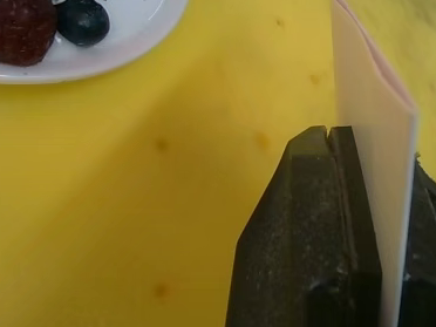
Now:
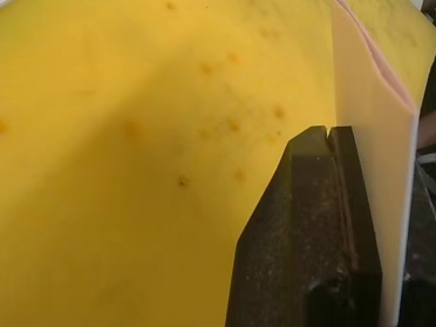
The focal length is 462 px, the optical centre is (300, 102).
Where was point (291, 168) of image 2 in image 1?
on the gripper
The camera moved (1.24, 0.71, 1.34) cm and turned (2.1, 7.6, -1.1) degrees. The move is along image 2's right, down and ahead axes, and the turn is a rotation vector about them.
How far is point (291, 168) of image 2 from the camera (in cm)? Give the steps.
In image 1: it moves with the camera, so can't triangulate
Depth by eye ≈ 6.8 cm
